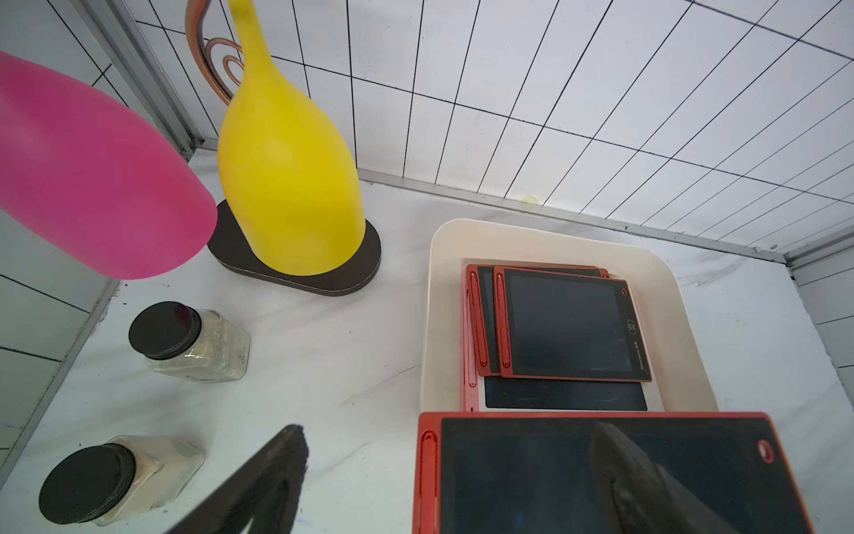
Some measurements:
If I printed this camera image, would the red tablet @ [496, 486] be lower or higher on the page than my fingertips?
lower
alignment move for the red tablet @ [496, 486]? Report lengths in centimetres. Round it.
3 to the right; 10 down
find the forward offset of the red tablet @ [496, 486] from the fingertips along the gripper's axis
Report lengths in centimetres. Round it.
4
